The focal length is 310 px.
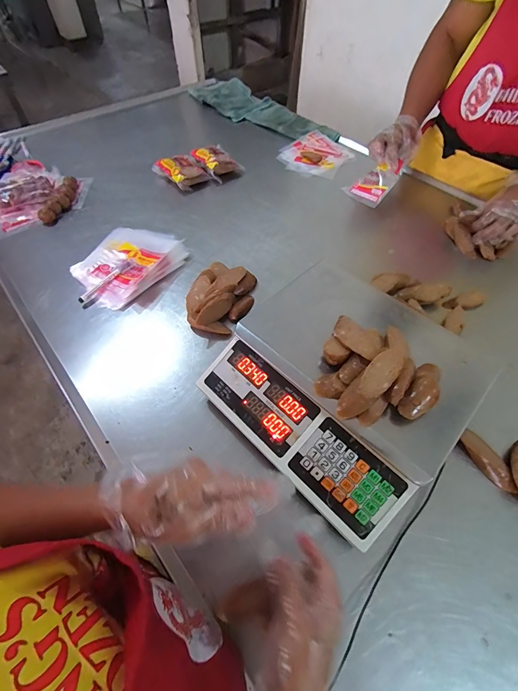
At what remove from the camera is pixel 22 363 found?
1509mm

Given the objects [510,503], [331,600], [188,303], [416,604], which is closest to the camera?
[331,600]

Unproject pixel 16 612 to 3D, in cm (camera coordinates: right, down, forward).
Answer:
(-14.3, 15.8, 18.5)

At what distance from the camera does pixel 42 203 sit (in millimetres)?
813

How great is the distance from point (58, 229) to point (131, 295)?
352 mm

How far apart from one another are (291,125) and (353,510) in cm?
125.3

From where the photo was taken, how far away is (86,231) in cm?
78.7

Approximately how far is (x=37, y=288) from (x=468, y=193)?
1.115 meters

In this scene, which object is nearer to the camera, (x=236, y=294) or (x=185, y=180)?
(x=236, y=294)

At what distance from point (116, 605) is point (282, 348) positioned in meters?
0.341

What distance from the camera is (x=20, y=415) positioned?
57.23 inches

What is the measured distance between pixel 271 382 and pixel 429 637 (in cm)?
35.1

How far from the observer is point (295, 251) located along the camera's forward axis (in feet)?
2.464

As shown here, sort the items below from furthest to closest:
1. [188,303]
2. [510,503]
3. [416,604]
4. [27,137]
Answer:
[27,137]
[188,303]
[510,503]
[416,604]

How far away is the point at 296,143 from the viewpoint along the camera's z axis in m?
1.069

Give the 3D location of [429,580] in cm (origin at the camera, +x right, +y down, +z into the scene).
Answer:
(21.4, 29.4, 39.0)

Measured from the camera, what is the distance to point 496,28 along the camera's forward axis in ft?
2.309

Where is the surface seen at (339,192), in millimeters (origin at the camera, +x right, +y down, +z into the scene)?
(240, -457, 933)

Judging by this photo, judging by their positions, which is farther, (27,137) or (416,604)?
(27,137)

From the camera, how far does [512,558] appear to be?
40.5cm

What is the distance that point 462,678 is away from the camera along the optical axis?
34.6 centimetres

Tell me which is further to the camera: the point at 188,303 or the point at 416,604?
the point at 188,303

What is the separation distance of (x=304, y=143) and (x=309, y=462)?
1078mm
